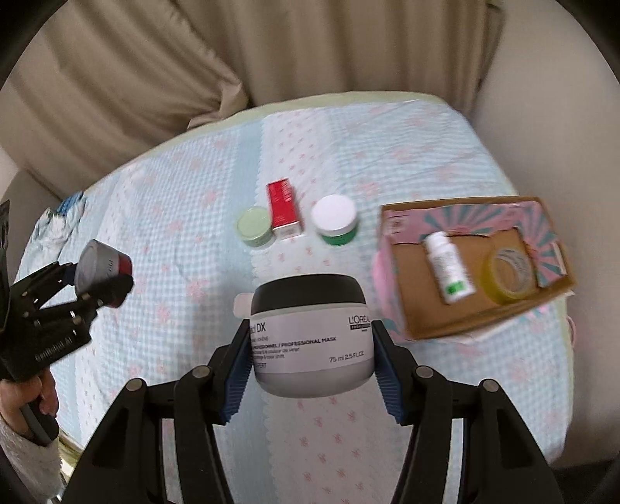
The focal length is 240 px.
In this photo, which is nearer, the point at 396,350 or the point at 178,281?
the point at 396,350

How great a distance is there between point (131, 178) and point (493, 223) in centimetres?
99.7

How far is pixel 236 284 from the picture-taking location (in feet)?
1.297

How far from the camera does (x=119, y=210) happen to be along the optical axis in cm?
55.2

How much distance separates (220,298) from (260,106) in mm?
634

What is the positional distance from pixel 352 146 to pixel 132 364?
2.196ft

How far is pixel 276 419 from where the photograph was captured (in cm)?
29.4

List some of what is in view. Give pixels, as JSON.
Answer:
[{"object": "yellowish ring", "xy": [508, 277]}]

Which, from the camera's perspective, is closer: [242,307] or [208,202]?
[242,307]

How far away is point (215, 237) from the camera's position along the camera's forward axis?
0.441 m

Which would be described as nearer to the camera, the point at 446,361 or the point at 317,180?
the point at 446,361

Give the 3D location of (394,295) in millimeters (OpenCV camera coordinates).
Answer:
(99, 35, 270)

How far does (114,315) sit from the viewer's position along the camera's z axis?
1.334 ft

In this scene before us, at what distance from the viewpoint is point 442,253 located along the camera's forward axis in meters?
0.310

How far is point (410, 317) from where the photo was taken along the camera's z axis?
321 millimetres

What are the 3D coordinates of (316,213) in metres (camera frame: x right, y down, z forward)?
(0.009, -0.084, 0.368)

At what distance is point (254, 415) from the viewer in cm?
30.0

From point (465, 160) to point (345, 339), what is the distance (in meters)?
0.543
